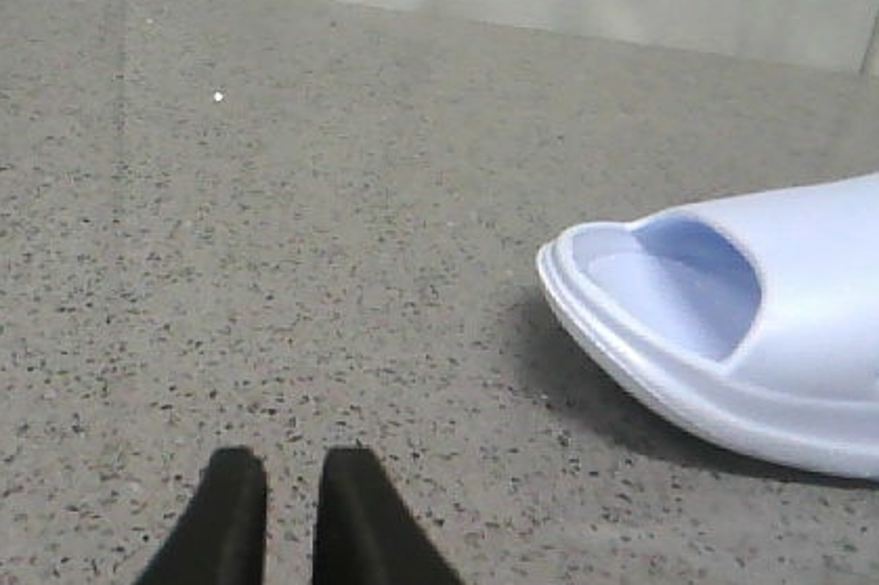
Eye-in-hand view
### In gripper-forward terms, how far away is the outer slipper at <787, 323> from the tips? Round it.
Approx. 13 centimetres.

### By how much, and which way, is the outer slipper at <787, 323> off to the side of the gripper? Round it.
It's 12 centimetres to the right.

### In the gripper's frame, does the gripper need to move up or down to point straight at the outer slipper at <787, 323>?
You'd move down.

